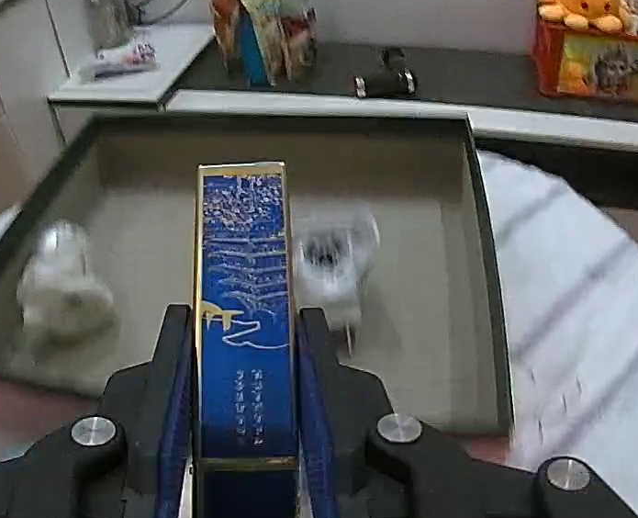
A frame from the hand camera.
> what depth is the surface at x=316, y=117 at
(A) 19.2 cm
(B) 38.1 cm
(B) 38.1 cm
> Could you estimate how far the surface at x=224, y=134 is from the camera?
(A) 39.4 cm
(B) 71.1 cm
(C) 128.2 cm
(A) 39.4 cm
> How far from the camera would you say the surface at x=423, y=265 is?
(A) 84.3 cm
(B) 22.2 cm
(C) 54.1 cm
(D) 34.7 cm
(D) 34.7 cm
